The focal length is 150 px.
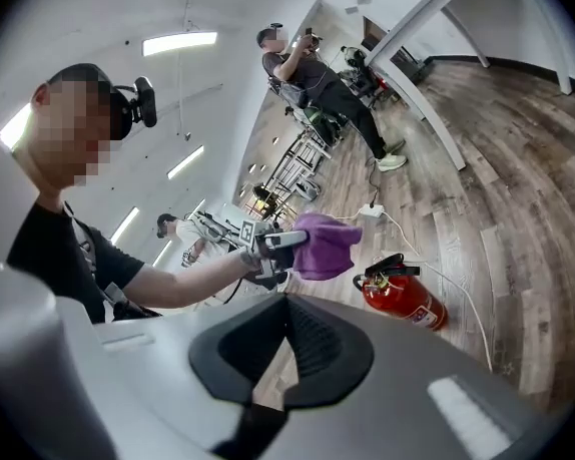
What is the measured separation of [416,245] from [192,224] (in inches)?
67.66

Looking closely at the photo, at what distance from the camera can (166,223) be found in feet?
4.318

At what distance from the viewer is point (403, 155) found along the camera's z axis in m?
1.019

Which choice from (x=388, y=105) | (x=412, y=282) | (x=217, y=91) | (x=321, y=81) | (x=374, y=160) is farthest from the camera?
(x=217, y=91)

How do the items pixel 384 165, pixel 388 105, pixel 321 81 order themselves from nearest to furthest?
1. pixel 321 81
2. pixel 384 165
3. pixel 388 105

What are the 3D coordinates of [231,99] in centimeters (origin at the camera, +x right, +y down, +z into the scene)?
(-144.1, -331.1, 296.4)

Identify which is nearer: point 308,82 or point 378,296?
point 378,296

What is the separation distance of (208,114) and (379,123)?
12.919 feet

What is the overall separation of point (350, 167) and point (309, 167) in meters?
2.192

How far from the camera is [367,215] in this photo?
1117 millimetres

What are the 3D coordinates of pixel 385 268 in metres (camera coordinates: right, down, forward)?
(0.195, 0.079, 0.270)

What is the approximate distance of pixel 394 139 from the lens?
1242mm

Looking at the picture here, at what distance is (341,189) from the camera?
1832 mm

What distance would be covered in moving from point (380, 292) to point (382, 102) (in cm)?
358.9

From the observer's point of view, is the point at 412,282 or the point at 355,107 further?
the point at 355,107

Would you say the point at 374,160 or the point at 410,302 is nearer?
the point at 410,302

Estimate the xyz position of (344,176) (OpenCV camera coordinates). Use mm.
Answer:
(799, -741, 1975)

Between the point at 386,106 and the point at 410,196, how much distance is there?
7.666 feet

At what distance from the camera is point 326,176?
9.176ft

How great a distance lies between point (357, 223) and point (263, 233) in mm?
1026

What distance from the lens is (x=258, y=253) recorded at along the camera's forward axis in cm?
35.9

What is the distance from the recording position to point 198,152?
10.204ft

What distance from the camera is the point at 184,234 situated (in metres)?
1.289
